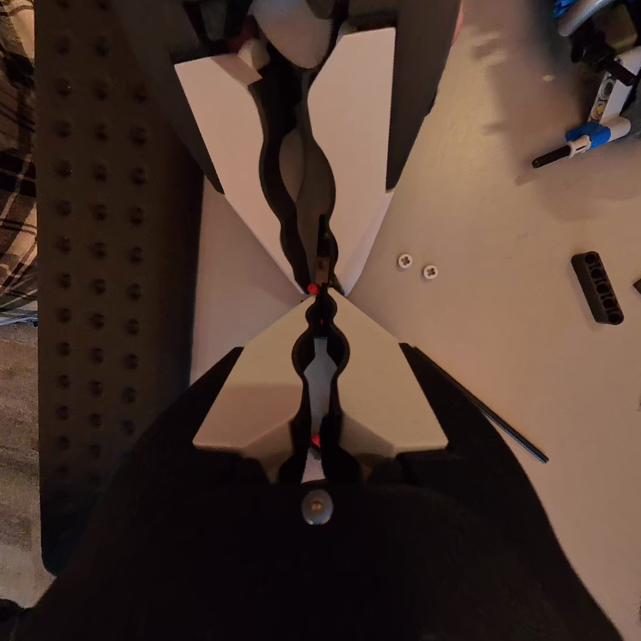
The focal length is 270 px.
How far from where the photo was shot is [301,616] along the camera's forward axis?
3.8 cm

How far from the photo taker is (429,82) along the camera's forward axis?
7.2 cm

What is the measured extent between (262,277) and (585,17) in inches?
7.06

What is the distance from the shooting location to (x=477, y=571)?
0.138 ft

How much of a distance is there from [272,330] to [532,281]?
5.60 inches

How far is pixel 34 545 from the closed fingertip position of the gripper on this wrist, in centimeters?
191.3

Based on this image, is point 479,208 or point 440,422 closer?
point 440,422

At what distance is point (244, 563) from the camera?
4.3 centimetres

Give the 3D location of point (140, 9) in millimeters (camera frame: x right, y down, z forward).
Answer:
(-50, -87, 75)

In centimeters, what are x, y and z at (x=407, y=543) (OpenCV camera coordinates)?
(1.4, 3.7, 4.5)

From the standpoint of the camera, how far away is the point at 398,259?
0.151 meters

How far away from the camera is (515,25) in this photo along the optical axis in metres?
0.134

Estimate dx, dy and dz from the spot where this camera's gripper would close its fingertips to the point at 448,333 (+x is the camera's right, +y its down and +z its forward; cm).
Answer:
(7.3, 2.2, 0.3)

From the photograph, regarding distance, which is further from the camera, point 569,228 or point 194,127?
point 569,228

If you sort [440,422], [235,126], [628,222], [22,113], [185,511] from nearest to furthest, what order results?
[185,511], [440,422], [235,126], [628,222], [22,113]

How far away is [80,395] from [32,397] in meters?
1.406

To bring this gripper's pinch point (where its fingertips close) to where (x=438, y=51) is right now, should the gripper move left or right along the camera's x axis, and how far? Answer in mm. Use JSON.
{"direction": "right", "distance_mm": 29}

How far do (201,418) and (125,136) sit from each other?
171mm

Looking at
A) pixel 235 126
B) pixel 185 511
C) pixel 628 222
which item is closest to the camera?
pixel 185 511

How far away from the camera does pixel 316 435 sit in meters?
0.172

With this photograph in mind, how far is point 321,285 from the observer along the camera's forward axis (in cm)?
14.9

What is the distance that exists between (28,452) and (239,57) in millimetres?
1719

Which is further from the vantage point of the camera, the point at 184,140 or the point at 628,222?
the point at 628,222

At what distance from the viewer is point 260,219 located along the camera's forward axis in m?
0.115

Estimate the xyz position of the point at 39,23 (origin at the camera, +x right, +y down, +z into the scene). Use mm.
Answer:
(-155, -164, 148)

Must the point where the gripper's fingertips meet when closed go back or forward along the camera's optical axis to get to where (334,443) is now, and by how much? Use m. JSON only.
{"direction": "forward", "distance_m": 0.019}

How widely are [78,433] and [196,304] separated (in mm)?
114
